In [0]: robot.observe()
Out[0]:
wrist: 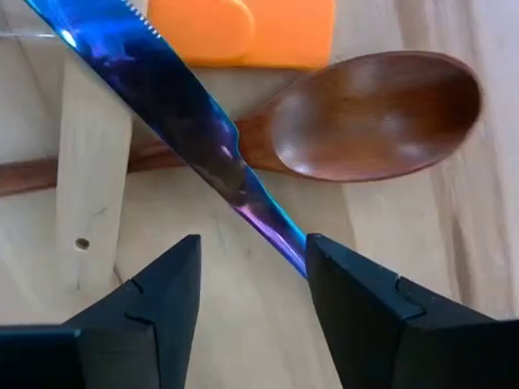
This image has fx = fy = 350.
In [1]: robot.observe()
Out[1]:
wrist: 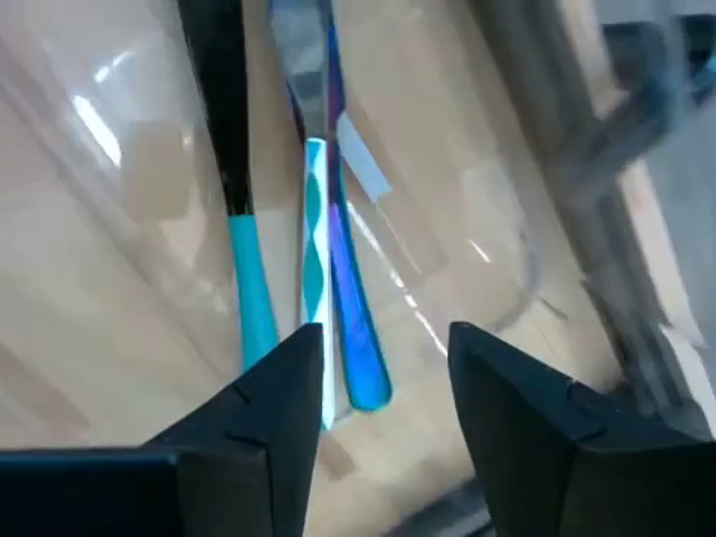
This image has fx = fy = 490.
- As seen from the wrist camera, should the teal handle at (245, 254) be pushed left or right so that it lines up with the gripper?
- right
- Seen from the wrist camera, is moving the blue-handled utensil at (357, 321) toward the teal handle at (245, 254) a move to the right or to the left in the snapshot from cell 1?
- left
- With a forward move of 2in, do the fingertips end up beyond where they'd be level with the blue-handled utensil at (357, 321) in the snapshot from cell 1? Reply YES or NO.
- NO
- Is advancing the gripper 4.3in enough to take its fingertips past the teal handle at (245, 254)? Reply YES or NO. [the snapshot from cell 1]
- YES
